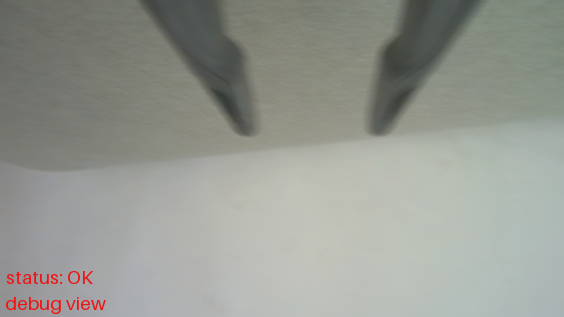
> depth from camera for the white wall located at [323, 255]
Looks like 0.45 meters.
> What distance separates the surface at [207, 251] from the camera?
About 0.51 meters.
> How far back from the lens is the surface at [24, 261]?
0.63 meters, roughly.
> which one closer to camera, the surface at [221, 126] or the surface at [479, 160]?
The surface at [221, 126] is in front.
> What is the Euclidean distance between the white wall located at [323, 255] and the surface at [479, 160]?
~0.29 meters
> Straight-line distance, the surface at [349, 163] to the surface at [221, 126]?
They're about 0.25 meters apart.
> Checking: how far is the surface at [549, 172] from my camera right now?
The surface at [549, 172] sits about 0.40 meters away.
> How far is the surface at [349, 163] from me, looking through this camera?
That's 0.51 meters.
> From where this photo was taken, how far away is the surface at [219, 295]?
I'd say 0.47 meters.
